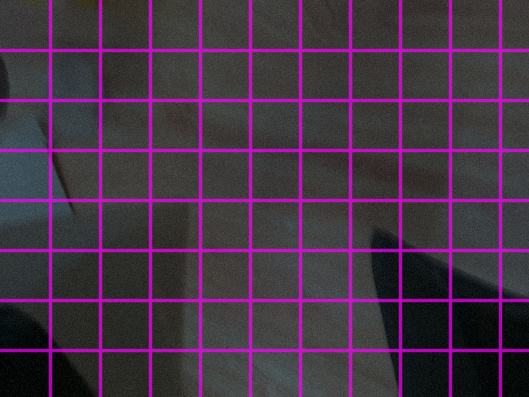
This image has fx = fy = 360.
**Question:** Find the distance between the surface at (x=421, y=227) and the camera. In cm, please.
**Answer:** 21.9

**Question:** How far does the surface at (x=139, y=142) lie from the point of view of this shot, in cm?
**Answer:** 31.0

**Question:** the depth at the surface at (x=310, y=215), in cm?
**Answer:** 25.0

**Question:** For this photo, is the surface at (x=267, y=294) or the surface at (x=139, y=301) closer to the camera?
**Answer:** surface at (x=139, y=301)

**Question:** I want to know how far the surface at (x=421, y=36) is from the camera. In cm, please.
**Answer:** 20.6

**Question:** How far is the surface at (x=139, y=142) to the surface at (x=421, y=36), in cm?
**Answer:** 23.1

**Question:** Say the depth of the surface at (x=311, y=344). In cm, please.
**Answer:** 26.1

